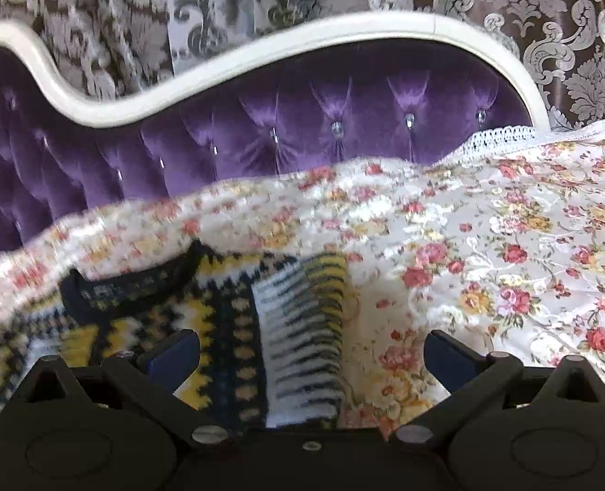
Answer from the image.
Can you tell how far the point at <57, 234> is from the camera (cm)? The point at <57, 234> sits 46.5 centimetres from the camera.
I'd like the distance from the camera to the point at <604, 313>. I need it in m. Along the camera's viewing axis, the point at <604, 313> is 0.161 metres out.
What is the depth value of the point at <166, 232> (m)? The point at <166, 232> lies at roughly 0.374 metres from the camera.
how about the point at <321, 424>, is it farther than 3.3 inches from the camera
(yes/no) Yes
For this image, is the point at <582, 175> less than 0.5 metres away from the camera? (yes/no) Yes
